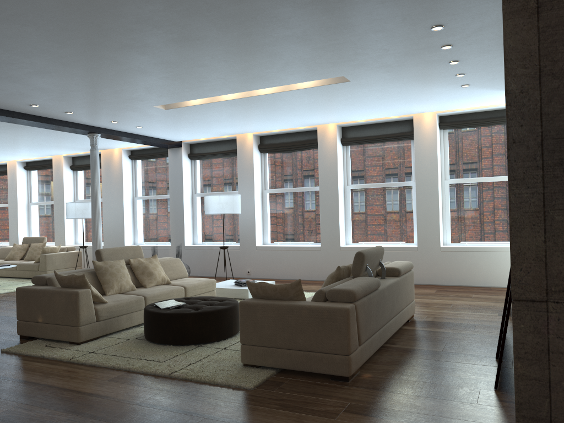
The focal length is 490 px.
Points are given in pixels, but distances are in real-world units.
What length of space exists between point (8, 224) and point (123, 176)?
194 inches

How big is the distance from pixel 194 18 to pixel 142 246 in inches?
323

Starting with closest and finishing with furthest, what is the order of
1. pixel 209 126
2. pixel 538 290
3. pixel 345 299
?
1. pixel 538 290
2. pixel 345 299
3. pixel 209 126

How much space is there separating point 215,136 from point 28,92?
4.35 m

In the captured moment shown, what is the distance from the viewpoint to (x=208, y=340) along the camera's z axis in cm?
501

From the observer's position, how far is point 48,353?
4.84 meters

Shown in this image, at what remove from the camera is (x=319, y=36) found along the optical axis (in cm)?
461

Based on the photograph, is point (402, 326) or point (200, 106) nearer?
point (402, 326)

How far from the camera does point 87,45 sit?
15.4 ft

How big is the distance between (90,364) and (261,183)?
644 centimetres

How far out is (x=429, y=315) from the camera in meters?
6.12

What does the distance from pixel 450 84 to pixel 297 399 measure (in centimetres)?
482

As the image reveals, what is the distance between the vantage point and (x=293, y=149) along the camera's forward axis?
1003 centimetres

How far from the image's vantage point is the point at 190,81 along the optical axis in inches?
237

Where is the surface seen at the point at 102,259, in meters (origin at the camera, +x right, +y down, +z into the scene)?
(-2.32, 0.62, 6.33)

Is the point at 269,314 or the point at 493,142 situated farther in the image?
the point at 493,142

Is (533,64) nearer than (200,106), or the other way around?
(533,64)

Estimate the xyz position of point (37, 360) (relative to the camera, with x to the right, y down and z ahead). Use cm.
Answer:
(-234, 142, 467)

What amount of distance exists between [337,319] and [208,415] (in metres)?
1.20

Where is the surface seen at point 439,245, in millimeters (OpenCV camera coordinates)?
(2751, 600, 8516)

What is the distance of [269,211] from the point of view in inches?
408

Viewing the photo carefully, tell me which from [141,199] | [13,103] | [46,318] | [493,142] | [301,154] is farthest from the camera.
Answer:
[141,199]

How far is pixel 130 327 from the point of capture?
5836 millimetres
